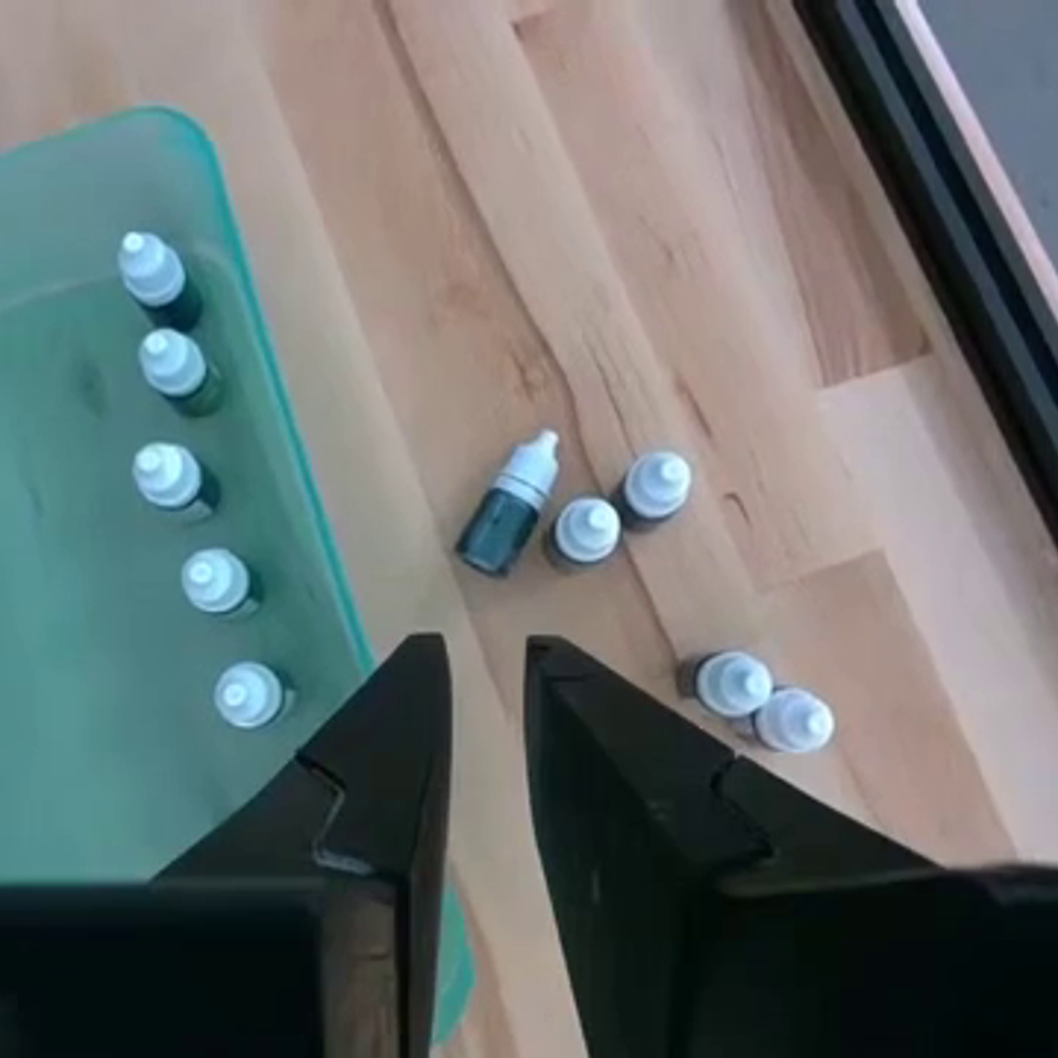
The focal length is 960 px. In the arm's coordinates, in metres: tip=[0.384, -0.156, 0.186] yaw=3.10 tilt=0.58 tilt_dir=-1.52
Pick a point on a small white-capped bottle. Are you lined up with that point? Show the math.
Small white-capped bottle: at (218, 583)
Where the gripper would land: (483, 716)
Gap right in the image ≈ -0.074 m
Gap up in the image ≈ 0.036 m
Image right, in the arm's axes = (cos(yaw), sin(yaw)) = (cos(3.10), sin(3.10)) = (-0.999, 0.042)
Image up, in the arm's axes = (-sin(yaw), cos(yaw)) = (-0.042, -0.999)
Move = gap right · image right + gap up · image up = -0.074 · (-0.999, 0.042) + 0.036 · (-0.042, -0.999) = (0.072, -0.039) m
Goal = tip + move = (0.384, -0.156) + (0.072, -0.039) = (0.456, -0.195) m
Distance to move = √(0.072² + (-0.039)²) = 0.082 m
Lined up (within 0.02 m)? 0.082 ≥ 0.02, so no
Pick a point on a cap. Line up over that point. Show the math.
Cap: at (251, 692)
Where the gripper would land: (483, 716)
Gap right in the image ≈ -0.063 m
Gap up in the image ≈ 0.006 m
Image right, in the arm's axes = (cos(yaw), sin(yaw)) = (cos(3.10), sin(3.10)) = (-0.999, 0.042)
Image up, in the arm's axes = (-sin(yaw), cos(yaw)) = (-0.042, -0.999)
Move = gap right · image right + gap up · image up = -0.063 · (-0.999, 0.042) + 0.006 · (-0.042, -0.999) = (0.063, -0.009) m
Goal = tip + move = (0.384, -0.156) + (0.063, -0.009) = (0.447, -0.165) m
Distance to move = √(0.063² + (-0.009)²) = 0.064 m
Lined up already (within 0.02 m)? 0.064 ≥ 0.02, so no
